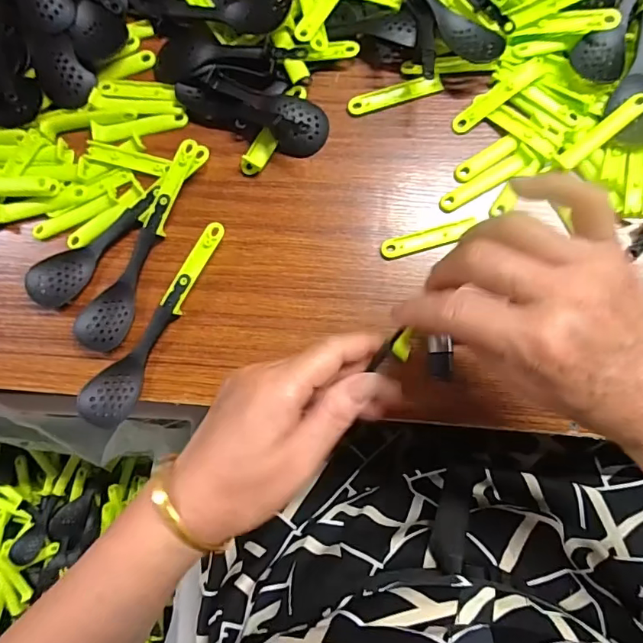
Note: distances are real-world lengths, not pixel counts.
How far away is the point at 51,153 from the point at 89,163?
3.6 cm

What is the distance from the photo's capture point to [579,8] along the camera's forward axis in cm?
36.9

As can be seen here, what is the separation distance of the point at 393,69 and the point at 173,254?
23.3 centimetres

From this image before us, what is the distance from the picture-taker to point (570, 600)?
354mm

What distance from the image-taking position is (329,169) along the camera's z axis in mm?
388

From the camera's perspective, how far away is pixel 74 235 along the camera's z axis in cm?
39.1

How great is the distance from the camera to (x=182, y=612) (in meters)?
0.563

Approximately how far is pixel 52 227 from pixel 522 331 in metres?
0.367

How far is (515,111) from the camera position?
0.375 metres

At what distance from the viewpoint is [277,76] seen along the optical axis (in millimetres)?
385

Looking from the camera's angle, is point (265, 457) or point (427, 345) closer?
point (265, 457)

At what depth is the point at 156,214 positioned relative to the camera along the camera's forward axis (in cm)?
37.6

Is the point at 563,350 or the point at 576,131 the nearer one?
the point at 563,350

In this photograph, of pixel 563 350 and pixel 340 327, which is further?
pixel 340 327

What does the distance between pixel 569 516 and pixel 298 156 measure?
0.389m

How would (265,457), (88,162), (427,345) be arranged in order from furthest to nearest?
(88,162), (427,345), (265,457)

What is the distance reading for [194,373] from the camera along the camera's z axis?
0.377m

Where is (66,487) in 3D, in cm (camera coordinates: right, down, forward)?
(-38.1, 24.8, 71.8)

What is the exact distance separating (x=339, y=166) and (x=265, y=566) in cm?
35.9

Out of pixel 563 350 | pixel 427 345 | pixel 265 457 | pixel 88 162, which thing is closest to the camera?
pixel 563 350

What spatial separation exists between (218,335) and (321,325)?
0.269 feet

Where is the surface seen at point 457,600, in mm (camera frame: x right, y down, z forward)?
(84, 174, 300)

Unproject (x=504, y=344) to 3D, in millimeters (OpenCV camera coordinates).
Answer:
(87, 11, 229)
